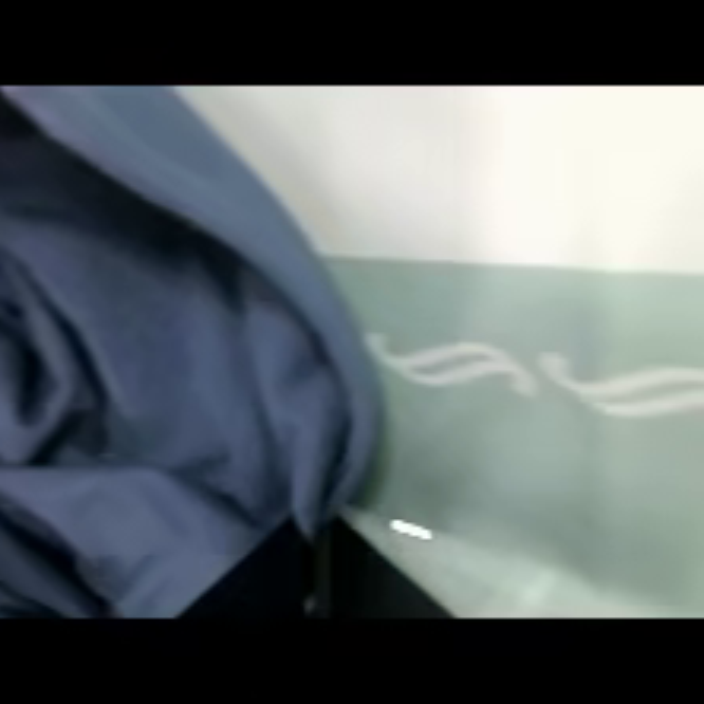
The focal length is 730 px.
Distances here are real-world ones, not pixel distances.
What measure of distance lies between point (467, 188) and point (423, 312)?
1.02 inches

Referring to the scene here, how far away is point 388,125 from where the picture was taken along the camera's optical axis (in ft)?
0.43

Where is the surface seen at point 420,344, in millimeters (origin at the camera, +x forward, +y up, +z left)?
(146, 2, -13)

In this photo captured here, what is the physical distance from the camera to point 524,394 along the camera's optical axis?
13.7 cm

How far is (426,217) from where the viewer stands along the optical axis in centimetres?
13.4

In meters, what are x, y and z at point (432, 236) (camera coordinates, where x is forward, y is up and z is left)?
(0.135, 0.021, -0.015)

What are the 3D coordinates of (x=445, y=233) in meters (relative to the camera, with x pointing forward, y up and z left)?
(0.133, 0.021, -0.017)

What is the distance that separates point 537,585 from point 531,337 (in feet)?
0.18

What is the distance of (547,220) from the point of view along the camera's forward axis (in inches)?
4.81

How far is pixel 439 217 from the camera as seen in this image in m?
0.13

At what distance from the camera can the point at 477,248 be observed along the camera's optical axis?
0.13 m

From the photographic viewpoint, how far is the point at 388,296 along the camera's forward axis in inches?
5.75

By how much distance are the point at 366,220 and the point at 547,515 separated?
68 millimetres

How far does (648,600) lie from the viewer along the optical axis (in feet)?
0.45

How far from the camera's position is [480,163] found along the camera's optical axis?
0.410ft

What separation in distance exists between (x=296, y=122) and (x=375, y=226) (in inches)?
1.00
